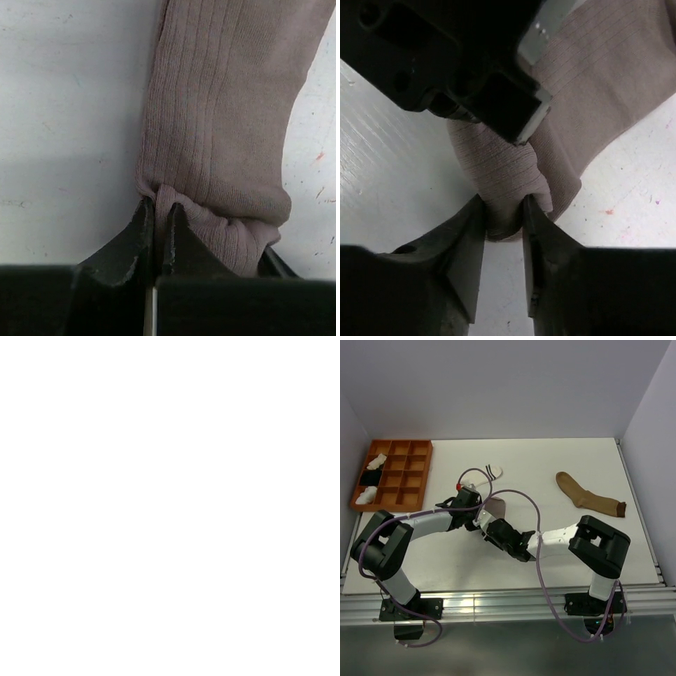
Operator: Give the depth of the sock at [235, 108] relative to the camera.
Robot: 15.2 cm
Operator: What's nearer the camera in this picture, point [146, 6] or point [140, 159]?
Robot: point [146, 6]
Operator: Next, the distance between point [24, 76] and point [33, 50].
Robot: 1.0 cm
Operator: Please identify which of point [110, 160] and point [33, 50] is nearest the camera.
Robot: point [33, 50]
